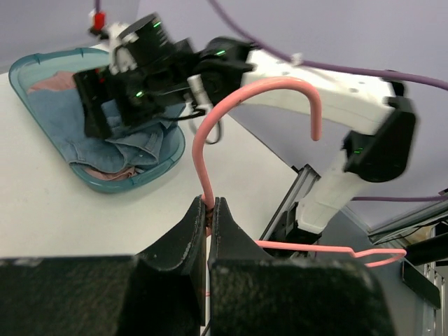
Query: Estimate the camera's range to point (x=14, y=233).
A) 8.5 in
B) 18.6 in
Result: B
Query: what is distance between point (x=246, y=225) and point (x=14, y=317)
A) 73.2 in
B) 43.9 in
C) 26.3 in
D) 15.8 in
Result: C
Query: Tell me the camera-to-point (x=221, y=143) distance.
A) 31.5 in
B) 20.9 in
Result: A
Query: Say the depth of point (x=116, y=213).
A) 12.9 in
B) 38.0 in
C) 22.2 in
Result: C
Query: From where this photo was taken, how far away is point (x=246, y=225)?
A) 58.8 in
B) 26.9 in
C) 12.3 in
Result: B
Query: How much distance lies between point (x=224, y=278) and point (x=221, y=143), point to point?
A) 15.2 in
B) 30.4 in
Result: B
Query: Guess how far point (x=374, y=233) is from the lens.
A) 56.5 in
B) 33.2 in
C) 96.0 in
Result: B
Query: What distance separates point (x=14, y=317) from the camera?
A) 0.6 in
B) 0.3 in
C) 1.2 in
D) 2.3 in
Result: C
